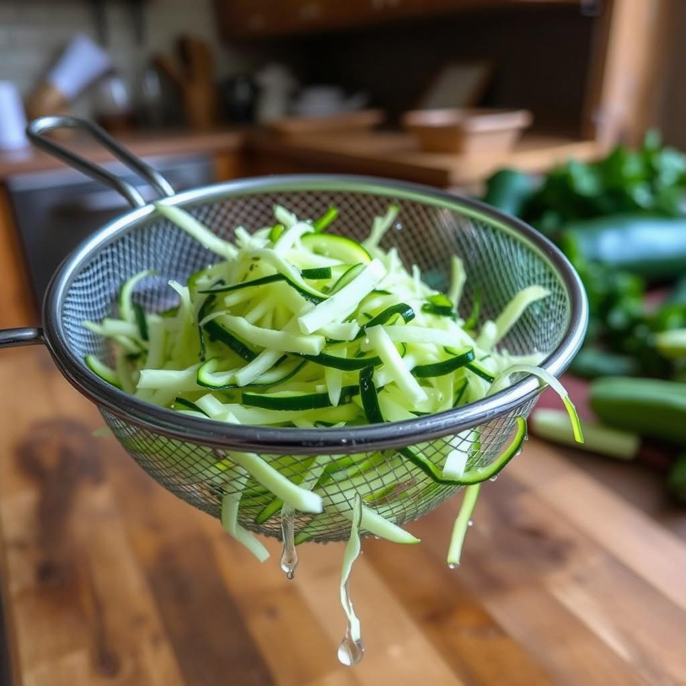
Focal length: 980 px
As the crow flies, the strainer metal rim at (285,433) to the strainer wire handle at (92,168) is 16.8 cm.
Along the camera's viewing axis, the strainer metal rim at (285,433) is 29.6 cm out.
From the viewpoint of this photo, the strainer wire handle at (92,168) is 40.1 cm away.
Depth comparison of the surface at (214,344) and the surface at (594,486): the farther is the surface at (594,486).
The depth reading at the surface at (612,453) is 49.5 cm.
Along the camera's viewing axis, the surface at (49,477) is 48.7 cm out.
